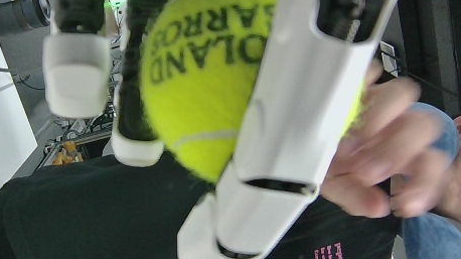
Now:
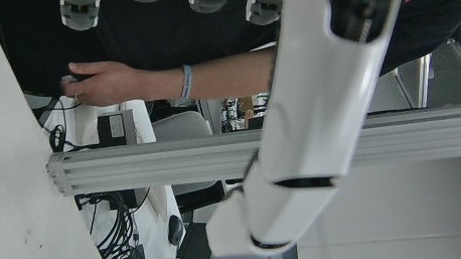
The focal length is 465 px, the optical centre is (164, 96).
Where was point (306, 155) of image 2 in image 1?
moved
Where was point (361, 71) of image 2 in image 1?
on the gripper
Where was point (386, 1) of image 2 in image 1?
on the gripper
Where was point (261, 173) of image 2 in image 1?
on the gripper
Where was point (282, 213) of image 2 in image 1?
on the gripper
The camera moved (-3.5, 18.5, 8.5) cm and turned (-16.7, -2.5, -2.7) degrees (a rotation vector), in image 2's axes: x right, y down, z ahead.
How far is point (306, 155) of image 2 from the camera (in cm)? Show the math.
Same point in image 1: it moved, so can't triangulate
Depth by eye ≈ 9.2 cm
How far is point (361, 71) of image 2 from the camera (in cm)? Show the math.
Same point in image 1: it moves with the camera, so can't triangulate
Depth by eye ≈ 8.2 cm
